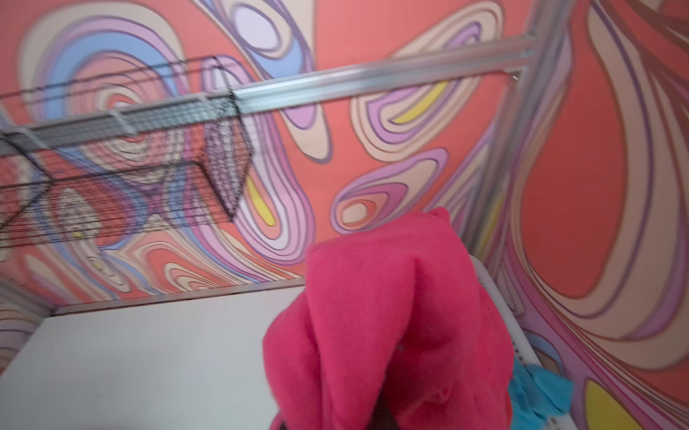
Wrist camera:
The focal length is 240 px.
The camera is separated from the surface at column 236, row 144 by 17 inches.
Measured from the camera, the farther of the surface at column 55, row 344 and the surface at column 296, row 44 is the surface at column 55, row 344.
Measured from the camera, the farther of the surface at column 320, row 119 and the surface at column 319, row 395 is the surface at column 320, row 119.
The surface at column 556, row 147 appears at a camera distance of 13 inches.
